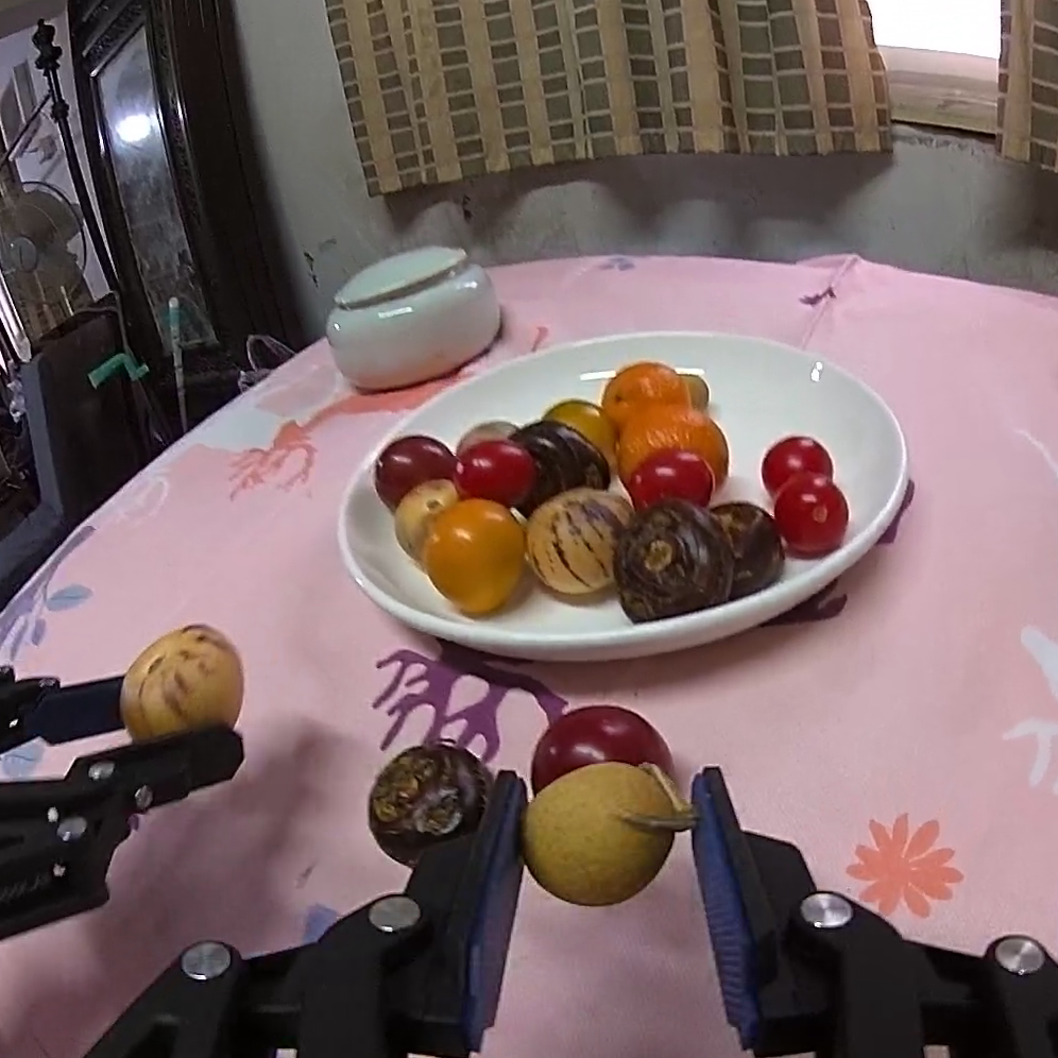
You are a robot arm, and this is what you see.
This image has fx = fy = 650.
1. Which of the striped fruit at pixel (577,527) and the glossy dark red round fruit at pixel (600,734) is at the front, depth-wise?
The glossy dark red round fruit.
2. Can you estimate how wide the striped fruit at pixel (577,527) actually is?
~3.3cm.
3. Guess how far the white plate at pixel (771,393) is from the lens.
~32.9cm.
